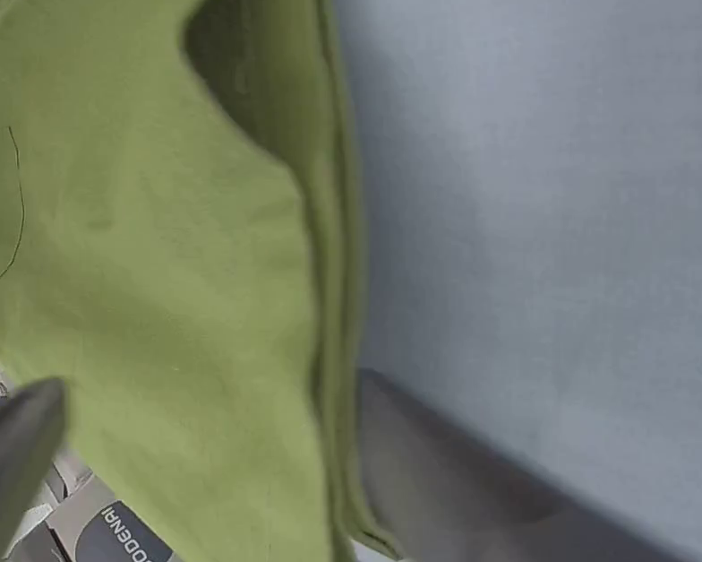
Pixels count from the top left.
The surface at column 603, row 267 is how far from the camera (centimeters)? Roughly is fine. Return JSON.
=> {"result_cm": 9}
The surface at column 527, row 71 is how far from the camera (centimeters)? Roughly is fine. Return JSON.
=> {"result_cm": 8}
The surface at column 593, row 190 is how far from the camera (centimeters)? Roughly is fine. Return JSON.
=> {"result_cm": 8}
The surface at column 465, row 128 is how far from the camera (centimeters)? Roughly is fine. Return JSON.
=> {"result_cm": 9}
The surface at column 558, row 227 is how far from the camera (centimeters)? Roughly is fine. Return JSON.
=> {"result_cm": 9}
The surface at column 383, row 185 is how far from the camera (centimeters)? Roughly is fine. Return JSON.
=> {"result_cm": 11}
